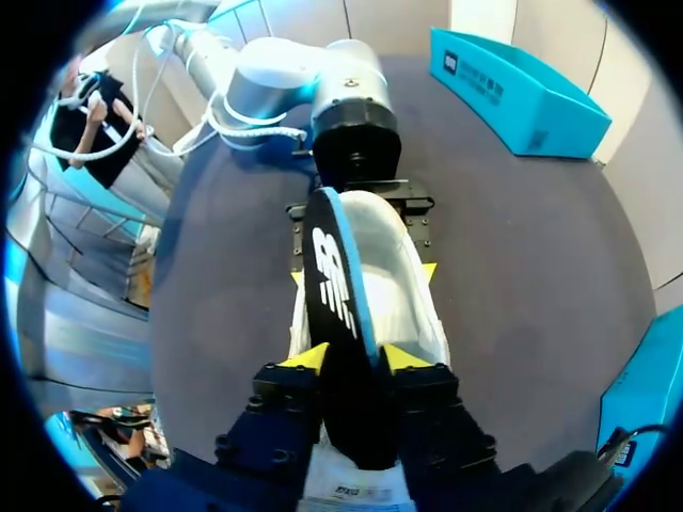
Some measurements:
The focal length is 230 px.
which nearer the insole near x=336, y=283 vs the spot at x=222, y=395: The insole near x=336, y=283
the spot at x=355, y=293 depth (from camera): 0.097m
closer: the spot at x=354, y=219 or the spot at x=190, y=390: The spot at x=354, y=219
estimated depth of the spot at x=216, y=413: 0.182m
the spot at x=290, y=235 depth from viewpoint: 0.257m
depth reading for the spot at x=183, y=334: 0.224m
